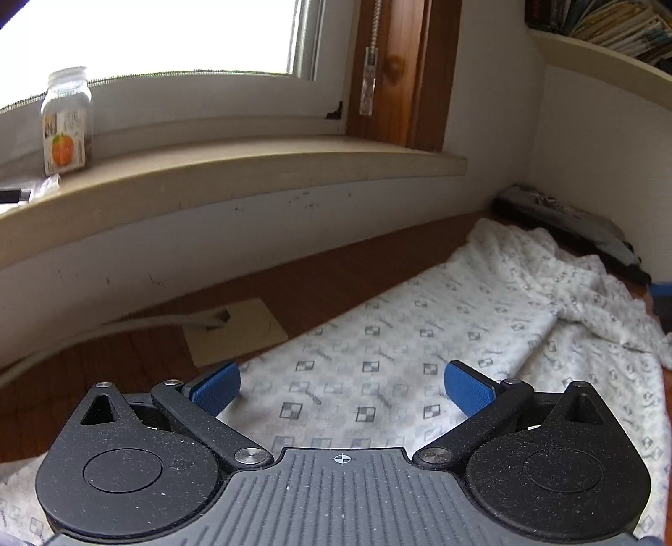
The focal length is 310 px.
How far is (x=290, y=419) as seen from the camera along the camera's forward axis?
146 mm

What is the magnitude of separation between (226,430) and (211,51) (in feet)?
1.181

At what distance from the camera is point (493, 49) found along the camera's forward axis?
0.389 metres

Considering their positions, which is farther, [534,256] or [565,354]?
[534,256]

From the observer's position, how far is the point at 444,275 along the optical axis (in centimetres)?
29.1

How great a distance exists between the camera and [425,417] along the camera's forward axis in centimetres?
15.9

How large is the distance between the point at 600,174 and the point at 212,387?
3.189 feet

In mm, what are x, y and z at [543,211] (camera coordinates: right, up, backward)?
(418, 158, -553)

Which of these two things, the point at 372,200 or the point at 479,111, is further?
the point at 479,111

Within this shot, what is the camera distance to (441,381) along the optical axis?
18.2 centimetres

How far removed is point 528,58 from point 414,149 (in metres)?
0.532

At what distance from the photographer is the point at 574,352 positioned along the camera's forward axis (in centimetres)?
19.7

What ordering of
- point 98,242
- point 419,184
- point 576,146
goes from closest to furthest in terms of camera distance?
point 98,242 < point 419,184 < point 576,146

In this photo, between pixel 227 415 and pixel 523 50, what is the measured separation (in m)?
0.821

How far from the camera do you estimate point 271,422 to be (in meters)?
0.143

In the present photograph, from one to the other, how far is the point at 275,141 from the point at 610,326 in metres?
0.380

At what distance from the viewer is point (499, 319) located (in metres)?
0.238

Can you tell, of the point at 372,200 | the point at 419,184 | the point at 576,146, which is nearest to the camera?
the point at 372,200

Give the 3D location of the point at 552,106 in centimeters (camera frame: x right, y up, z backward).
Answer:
(58.7, 50.9, -63.7)

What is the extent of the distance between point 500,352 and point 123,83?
379mm

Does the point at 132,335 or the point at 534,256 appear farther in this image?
the point at 534,256

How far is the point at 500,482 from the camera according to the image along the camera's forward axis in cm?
4.8

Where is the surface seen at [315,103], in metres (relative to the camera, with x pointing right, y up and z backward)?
(-0.035, 0.228, -0.343)
